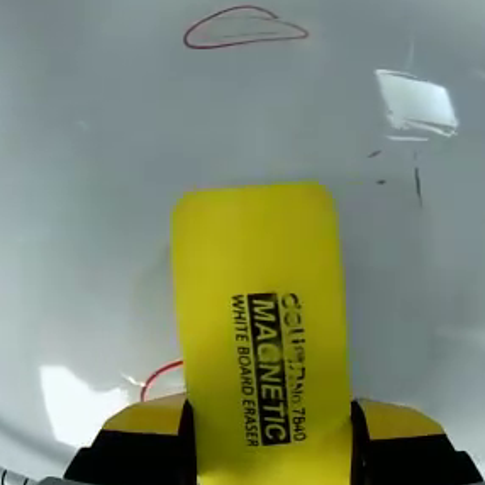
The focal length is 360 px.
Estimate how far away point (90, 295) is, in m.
0.123
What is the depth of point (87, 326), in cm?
12.1
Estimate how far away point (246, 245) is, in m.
0.098
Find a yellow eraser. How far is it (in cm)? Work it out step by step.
Position in the image: (255, 248)
Endpoints: (186, 361), (345, 350)
Apparent size = sqrt((345 - 186)**2 + (361 - 350)**2) = 159 px
Physical size ~ 4.4 cm
Distance = focal length * physical size / apparent size = 360 * 4.4 / 159 = 10.0 cm
